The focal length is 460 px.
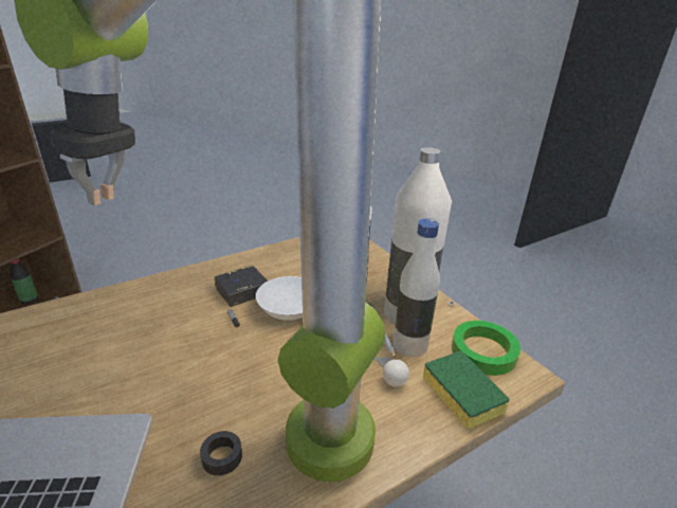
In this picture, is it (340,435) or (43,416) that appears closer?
(340,435)

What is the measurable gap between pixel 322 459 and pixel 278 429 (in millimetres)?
99

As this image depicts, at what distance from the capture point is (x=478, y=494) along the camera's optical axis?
121.0 centimetres

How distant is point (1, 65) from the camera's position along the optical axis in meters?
1.377

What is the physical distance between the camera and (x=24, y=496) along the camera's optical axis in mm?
517

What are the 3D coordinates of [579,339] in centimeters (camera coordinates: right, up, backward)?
(93.1, -32.9, -176.9)

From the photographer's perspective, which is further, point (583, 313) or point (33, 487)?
point (583, 313)

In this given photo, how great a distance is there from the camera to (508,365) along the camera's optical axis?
2.354ft

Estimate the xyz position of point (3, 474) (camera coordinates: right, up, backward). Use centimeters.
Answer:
(-39.5, -26.0, -53.9)

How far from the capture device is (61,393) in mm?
662

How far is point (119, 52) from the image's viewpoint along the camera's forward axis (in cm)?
51.9

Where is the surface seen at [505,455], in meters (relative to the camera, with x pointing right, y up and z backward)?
(0.479, -0.580, -1.315)

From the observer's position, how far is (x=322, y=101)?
1.166ft

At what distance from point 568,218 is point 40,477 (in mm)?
2581

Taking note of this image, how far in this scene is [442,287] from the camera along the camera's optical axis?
204.2 centimetres

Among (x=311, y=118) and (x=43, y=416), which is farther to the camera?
(x=43, y=416)

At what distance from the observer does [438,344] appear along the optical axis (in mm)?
781

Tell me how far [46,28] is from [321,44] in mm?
330

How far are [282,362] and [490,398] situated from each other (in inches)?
12.63

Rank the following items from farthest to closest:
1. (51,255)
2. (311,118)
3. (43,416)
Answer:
(51,255), (43,416), (311,118)

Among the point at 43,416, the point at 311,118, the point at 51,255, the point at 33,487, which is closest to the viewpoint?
the point at 311,118

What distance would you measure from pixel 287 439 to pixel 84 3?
527 mm

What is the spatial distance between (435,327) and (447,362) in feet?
0.401
